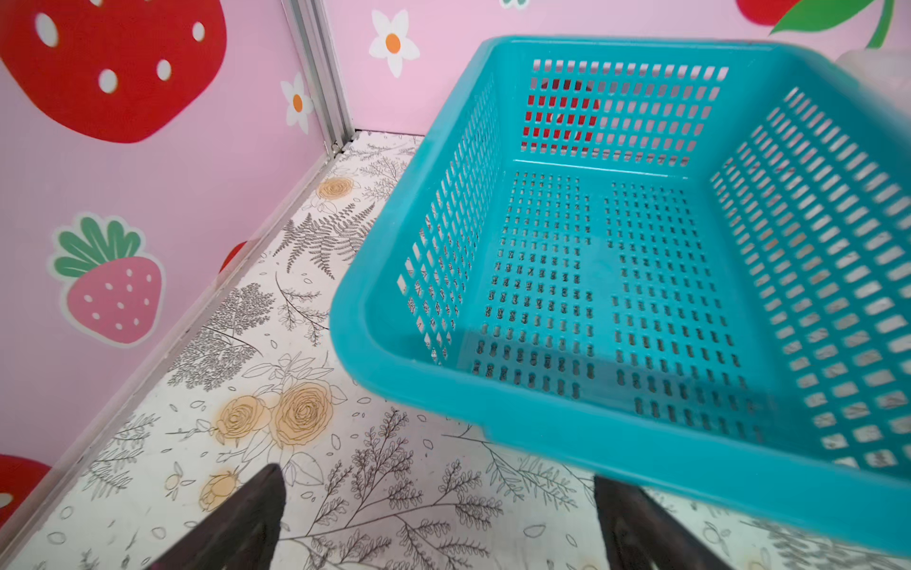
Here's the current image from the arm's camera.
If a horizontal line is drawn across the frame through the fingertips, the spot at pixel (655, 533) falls below it.
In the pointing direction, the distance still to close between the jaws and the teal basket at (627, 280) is 16.7 cm.
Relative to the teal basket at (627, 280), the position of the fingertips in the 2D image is lower.
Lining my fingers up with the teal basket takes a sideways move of 14.9 cm right.
